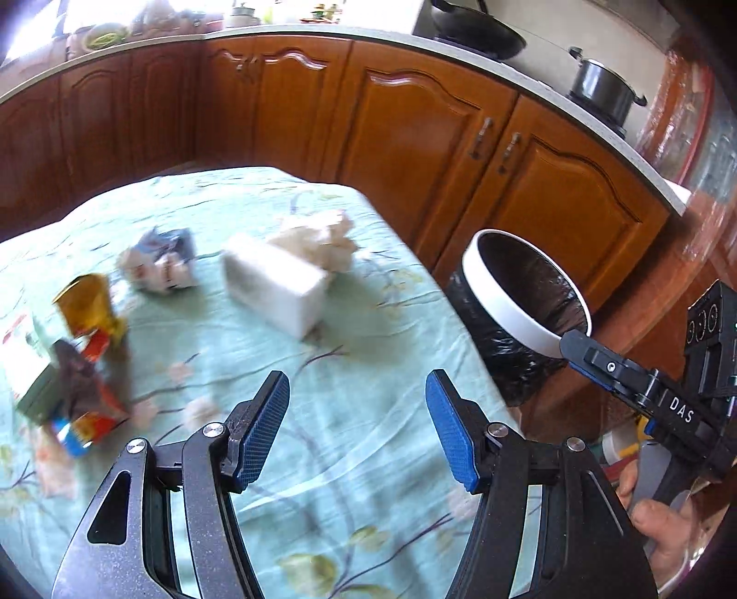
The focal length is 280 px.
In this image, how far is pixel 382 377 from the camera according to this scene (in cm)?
19.9

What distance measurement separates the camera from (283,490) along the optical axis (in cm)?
13.1

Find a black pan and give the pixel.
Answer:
[479,32]

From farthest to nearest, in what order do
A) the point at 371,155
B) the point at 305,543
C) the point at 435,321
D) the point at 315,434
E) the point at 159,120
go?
the point at 159,120
the point at 371,155
the point at 435,321
the point at 315,434
the point at 305,543

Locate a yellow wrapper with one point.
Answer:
[87, 303]

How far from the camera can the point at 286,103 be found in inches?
29.94

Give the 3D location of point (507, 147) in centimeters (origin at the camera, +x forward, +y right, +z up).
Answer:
(49.9, 34.2, 34.8)

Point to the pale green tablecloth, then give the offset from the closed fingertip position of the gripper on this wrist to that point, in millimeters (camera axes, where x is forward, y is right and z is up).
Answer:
[322, 414], offset (40, -20, -36)

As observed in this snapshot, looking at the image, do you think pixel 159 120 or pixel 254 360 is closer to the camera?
pixel 254 360

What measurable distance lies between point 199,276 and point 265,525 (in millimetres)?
197

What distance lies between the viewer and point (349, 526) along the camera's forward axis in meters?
0.124

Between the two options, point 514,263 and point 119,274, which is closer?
point 119,274

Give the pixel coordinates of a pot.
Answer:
(604, 87)

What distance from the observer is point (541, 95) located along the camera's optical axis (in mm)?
370

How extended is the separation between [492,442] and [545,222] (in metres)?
0.667

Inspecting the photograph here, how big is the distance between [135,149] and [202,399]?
1.437m

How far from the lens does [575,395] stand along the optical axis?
57.2 centimetres

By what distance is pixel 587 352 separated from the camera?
0.122 meters

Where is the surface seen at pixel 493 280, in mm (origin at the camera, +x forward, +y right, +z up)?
(266, 141, 23)

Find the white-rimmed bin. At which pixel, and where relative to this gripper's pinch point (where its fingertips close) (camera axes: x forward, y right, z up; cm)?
[515,314], offset (11.9, 16.0, 2.4)

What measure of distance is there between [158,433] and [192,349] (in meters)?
0.066

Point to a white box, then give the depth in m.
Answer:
(276, 287), 0.173 m

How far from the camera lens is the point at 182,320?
187 mm
